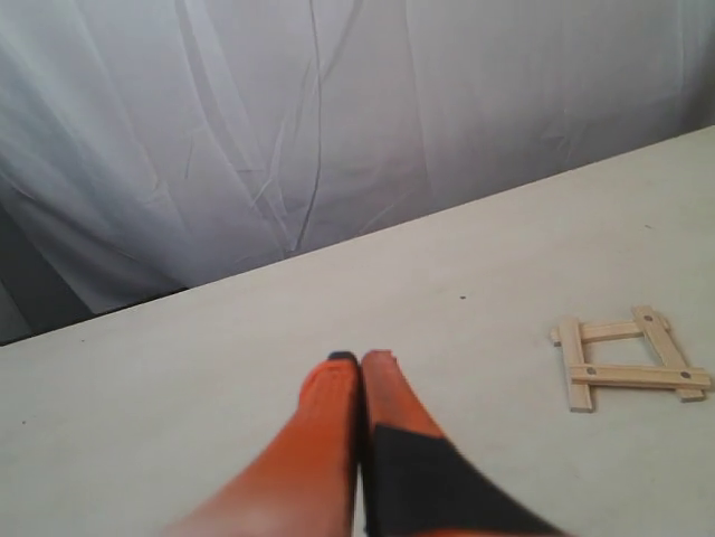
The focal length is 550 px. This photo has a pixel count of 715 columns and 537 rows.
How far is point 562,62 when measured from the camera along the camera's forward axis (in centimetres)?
86.4

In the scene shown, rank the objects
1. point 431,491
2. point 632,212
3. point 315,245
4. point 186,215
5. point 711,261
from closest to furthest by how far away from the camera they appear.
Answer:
point 431,491
point 711,261
point 632,212
point 186,215
point 315,245

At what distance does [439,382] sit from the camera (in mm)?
528

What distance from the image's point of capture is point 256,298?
0.691 meters

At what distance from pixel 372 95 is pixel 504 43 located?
21.2cm

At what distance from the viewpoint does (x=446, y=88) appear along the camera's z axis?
0.836m

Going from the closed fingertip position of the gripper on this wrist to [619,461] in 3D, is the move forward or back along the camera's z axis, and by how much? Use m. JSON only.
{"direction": "forward", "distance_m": 0.312}

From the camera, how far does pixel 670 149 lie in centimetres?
85.3

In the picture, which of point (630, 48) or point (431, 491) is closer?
point (431, 491)

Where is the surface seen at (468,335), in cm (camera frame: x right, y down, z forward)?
(11.8, 9.5, 57.6)

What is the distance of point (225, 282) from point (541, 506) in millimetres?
468

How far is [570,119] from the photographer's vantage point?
3.035ft

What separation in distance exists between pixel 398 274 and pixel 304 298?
0.120 m

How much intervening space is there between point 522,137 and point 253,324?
555mm

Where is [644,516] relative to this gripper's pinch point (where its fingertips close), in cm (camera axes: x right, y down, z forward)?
(20.3, 16.1, 27.4)

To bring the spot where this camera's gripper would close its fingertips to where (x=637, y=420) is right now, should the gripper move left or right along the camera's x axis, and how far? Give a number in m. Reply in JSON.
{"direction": "right", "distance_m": 0.231}

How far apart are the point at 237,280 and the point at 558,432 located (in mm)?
437

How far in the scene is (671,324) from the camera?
1.784 feet

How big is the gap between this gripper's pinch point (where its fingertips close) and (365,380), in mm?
20

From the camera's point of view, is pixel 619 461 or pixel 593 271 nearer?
pixel 619 461

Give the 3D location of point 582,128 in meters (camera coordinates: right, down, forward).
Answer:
(0.385, -0.196, 0.942)

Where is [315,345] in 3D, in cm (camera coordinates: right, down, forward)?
(-4.4, 11.0, 59.9)

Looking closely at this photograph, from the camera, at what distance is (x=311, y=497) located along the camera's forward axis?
6.6 centimetres

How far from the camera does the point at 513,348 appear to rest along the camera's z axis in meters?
0.549

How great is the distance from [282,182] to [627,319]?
0.507m

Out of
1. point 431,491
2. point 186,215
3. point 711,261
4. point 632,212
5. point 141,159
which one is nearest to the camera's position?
point 431,491

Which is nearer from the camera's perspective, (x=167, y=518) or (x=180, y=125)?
(x=167, y=518)
